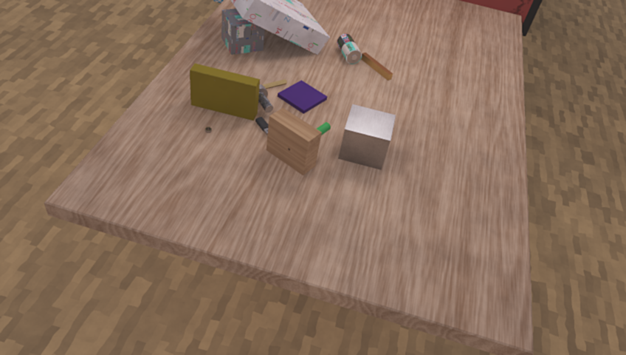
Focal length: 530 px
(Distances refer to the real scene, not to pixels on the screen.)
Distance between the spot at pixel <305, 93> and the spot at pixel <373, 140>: 20 cm
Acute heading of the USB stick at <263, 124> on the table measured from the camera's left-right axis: 58°
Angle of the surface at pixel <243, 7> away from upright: 31°
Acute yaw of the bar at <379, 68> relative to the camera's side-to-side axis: 53°
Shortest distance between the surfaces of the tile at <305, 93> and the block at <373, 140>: 8 cm
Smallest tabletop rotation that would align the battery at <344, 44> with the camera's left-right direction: 74°
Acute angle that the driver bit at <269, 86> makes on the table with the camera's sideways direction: 32°
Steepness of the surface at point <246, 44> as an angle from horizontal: 90°
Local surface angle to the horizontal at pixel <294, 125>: 0°
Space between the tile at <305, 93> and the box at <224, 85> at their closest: 6 cm
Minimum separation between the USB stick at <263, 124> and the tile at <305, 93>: 7 cm
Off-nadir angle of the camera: 45°
